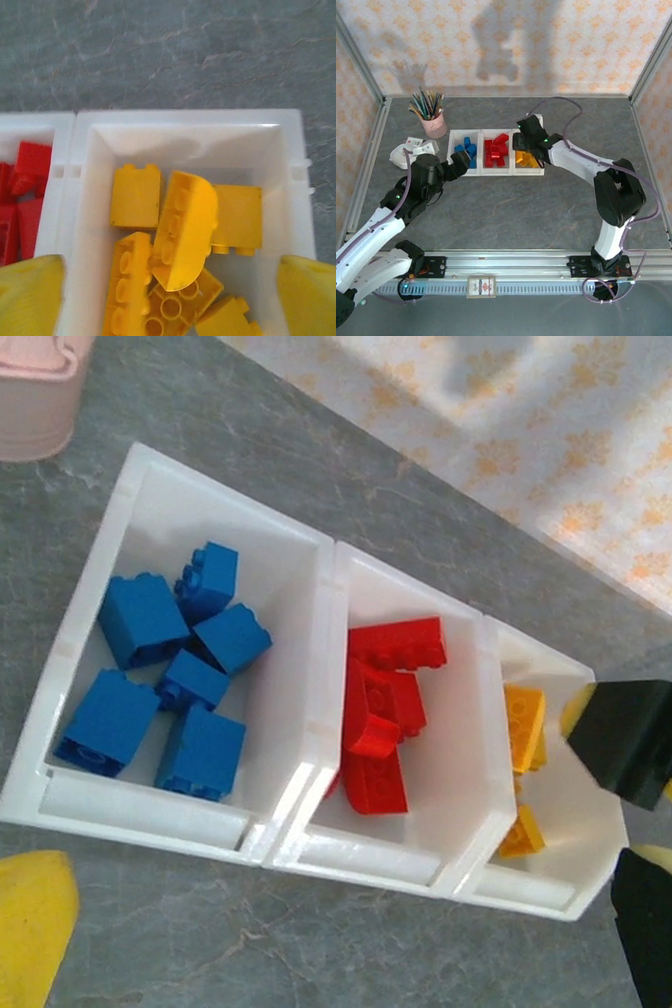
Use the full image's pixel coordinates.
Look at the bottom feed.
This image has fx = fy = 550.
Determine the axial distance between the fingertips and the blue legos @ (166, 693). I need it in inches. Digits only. 7.1
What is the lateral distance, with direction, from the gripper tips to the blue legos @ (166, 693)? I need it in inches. left by 3.6
